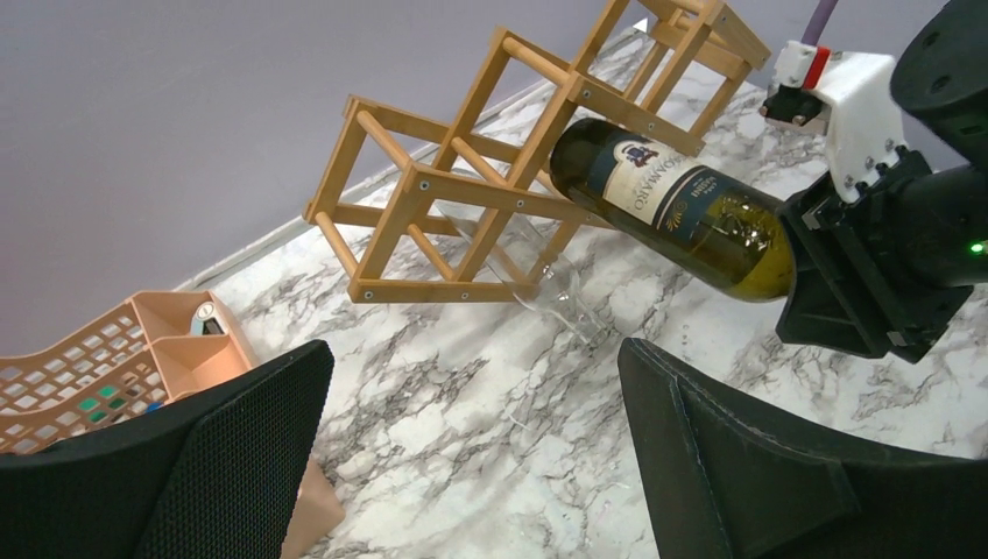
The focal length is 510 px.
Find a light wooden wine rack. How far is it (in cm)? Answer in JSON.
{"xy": [701, 32], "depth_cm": 43.6}
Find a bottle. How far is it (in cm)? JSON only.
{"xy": [701, 218], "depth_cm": 34.3}
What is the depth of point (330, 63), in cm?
61.1
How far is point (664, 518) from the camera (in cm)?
11.4
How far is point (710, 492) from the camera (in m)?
0.090
